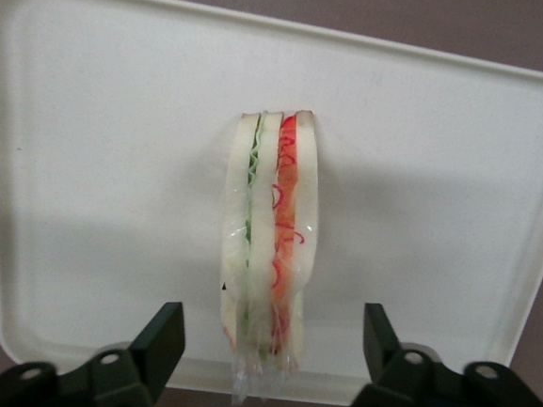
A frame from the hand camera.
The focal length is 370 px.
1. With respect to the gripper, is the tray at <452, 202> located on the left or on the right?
Pretty sure it's right.
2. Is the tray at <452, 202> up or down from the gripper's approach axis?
It's up.
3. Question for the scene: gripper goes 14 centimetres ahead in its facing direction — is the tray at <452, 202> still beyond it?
No
